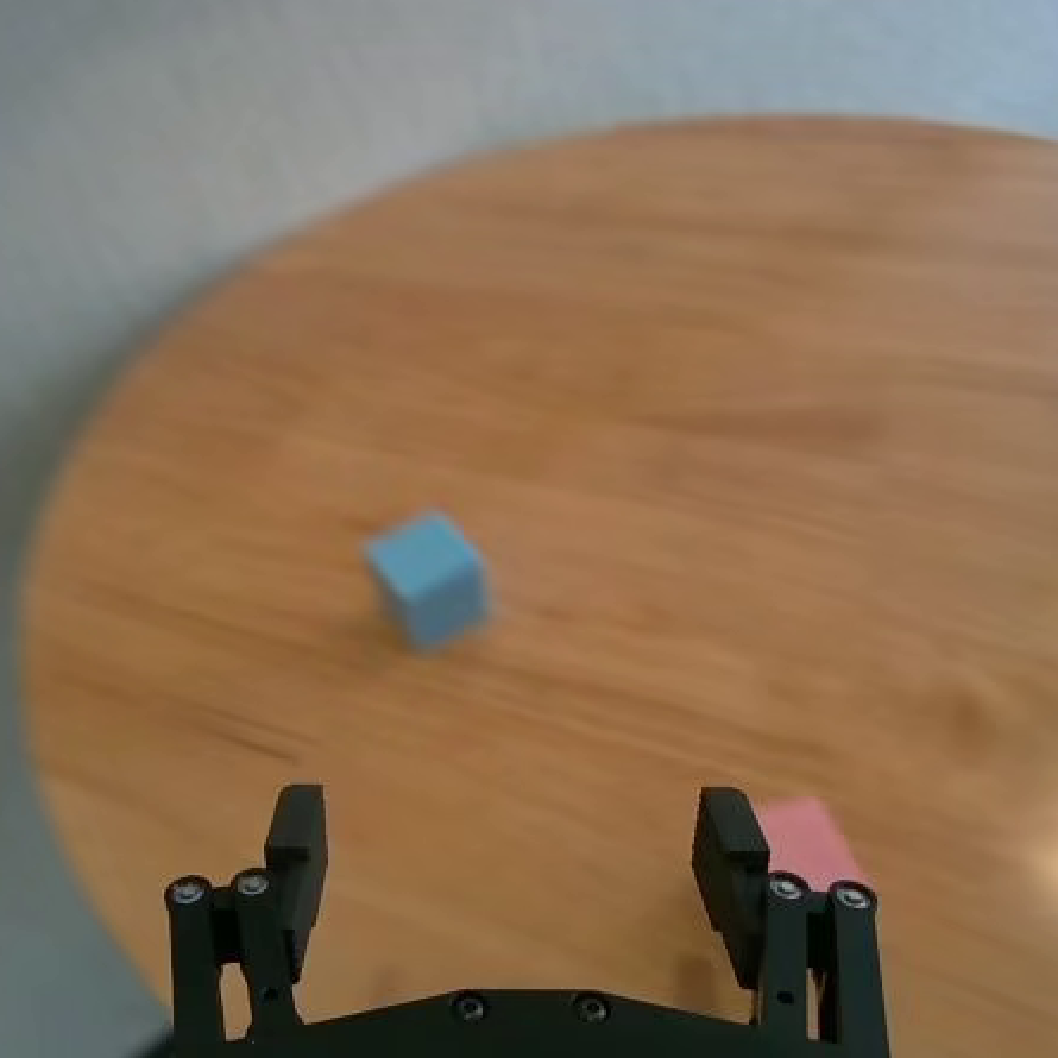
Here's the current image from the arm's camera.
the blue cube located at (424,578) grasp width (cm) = 3.6
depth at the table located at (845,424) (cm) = 37.6
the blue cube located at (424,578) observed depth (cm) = 30.7
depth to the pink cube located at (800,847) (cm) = 22.9
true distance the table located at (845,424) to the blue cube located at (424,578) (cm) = 19.2
